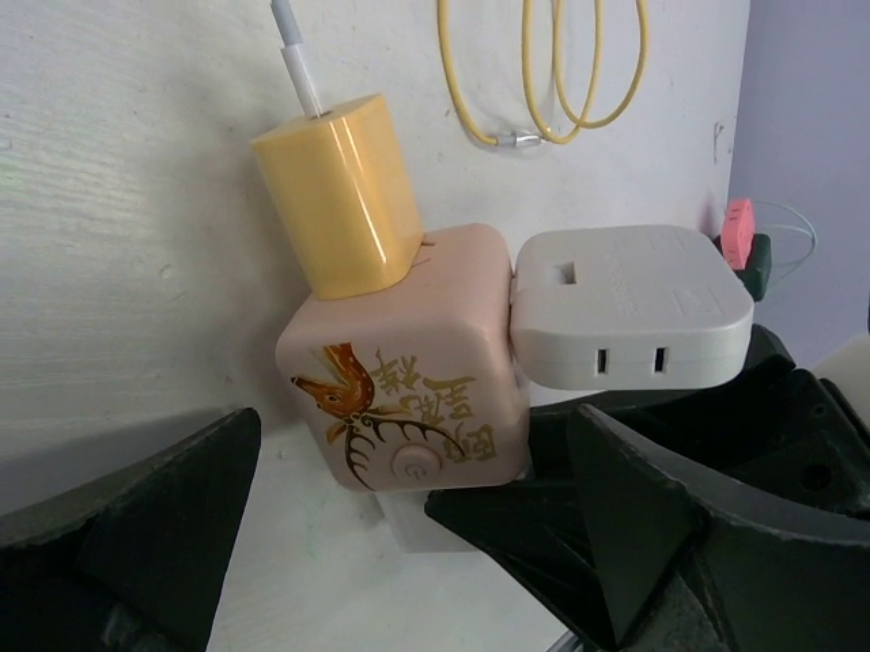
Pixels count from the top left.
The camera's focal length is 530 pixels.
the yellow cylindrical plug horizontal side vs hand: left
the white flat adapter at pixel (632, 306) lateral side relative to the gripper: right
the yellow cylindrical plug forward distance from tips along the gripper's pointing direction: 22 mm
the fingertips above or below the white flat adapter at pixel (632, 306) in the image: below
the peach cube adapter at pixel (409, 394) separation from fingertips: 22 mm
